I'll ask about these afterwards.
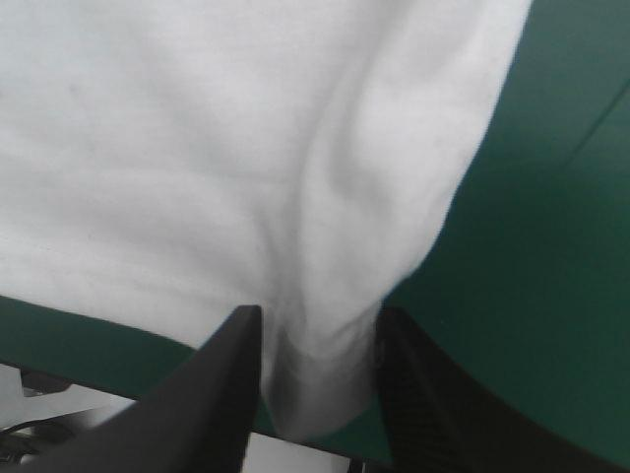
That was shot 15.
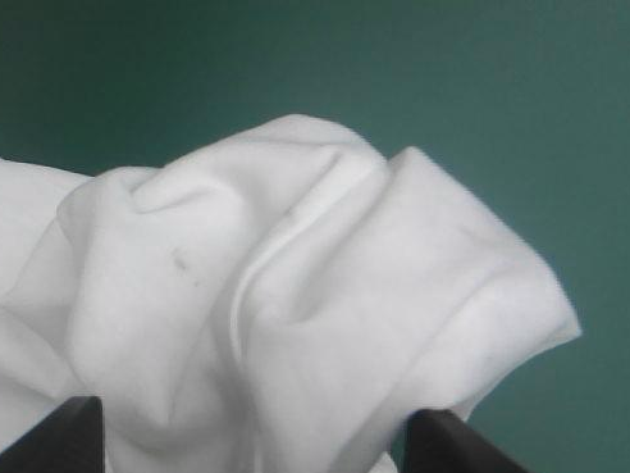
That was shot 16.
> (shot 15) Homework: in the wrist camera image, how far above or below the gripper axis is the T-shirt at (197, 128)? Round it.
Approximately 0.05 meters up.
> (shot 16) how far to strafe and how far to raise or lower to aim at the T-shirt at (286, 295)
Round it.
Approximately 0.01 meters right and 0.03 meters up.
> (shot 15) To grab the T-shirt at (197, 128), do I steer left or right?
Left, judging by the image.
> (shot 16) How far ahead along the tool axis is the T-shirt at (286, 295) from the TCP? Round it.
Looks like 0.01 meters.
